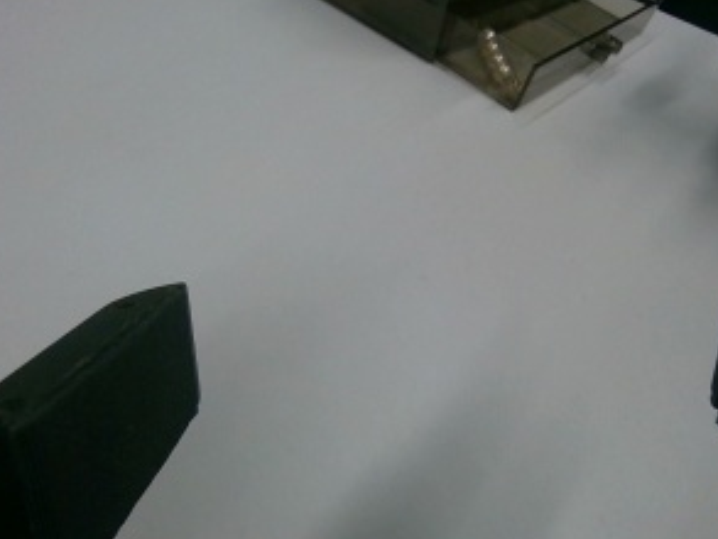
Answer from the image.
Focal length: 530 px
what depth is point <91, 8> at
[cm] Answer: 31.0 centimeters
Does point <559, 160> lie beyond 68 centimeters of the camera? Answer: no
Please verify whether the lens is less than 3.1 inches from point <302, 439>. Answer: no
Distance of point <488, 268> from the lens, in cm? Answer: 22.7 centimeters
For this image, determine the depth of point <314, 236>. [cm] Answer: 22.3 centimeters
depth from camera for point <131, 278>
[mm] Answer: 197 millimeters
